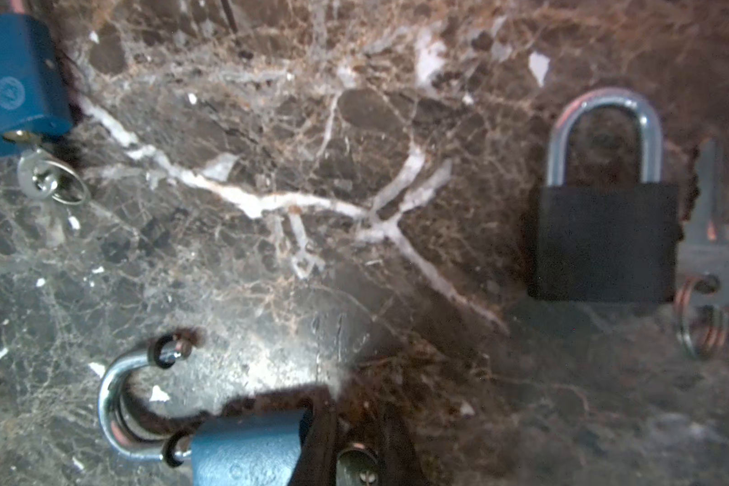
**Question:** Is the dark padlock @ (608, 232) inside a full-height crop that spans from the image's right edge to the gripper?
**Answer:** yes

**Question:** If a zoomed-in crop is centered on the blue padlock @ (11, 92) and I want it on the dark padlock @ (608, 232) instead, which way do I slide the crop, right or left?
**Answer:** right

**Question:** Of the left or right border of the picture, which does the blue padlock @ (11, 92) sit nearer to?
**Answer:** left

